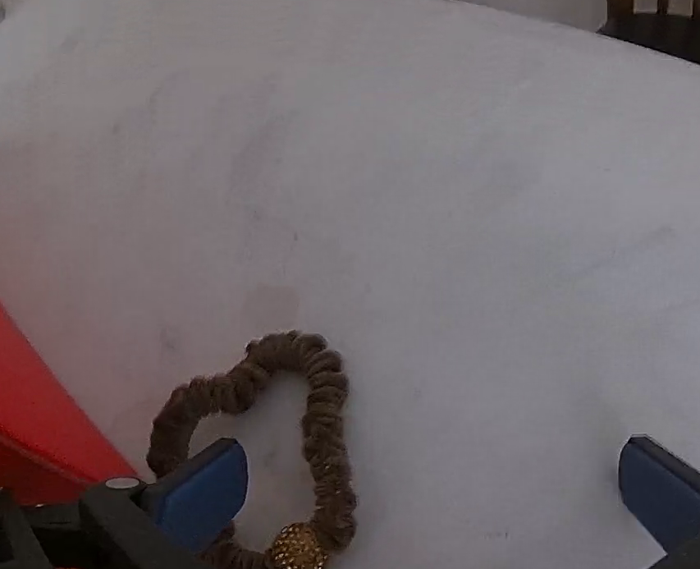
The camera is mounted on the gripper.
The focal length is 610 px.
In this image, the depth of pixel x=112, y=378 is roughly 21 centimetres.
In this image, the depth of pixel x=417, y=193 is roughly 22 centimetres.
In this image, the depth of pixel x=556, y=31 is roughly 25 centimetres.
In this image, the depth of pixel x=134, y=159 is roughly 28 centimetres.
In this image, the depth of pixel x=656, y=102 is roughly 21 centimetres.
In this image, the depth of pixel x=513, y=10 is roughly 99 centimetres.
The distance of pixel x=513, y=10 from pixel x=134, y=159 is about 92 centimetres.
